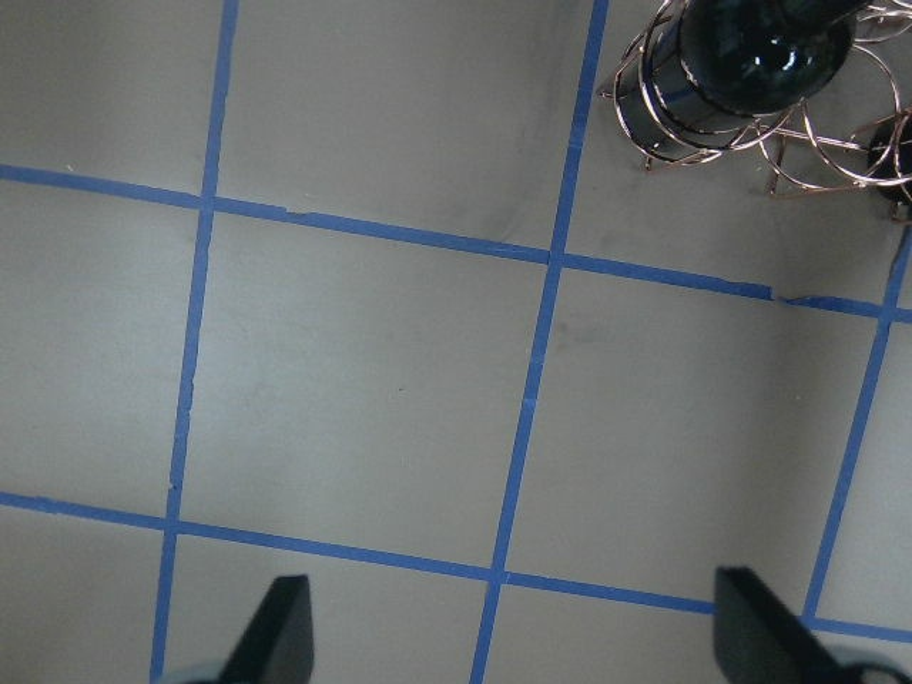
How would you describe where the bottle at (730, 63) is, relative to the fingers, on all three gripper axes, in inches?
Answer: 4.1 inches to the right / 6.6 inches up / 5.5 inches forward
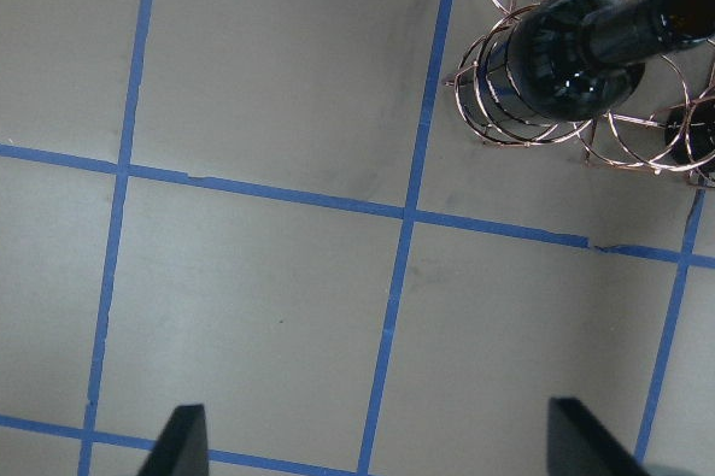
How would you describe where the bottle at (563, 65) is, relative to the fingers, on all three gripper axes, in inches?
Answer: 4.3 inches to the right / 4.7 inches up / 5.5 inches forward
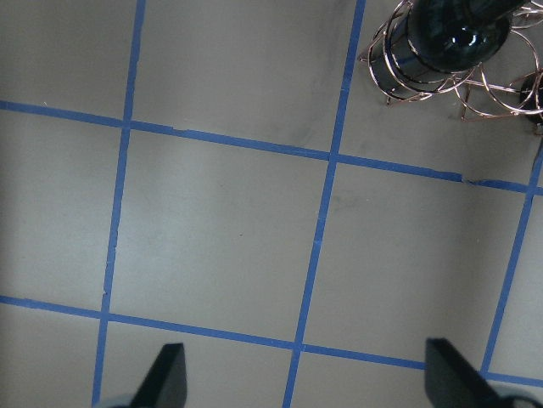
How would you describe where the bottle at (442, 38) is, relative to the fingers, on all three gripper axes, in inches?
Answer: 4.3 inches to the right / 6.5 inches up / 5.4 inches forward
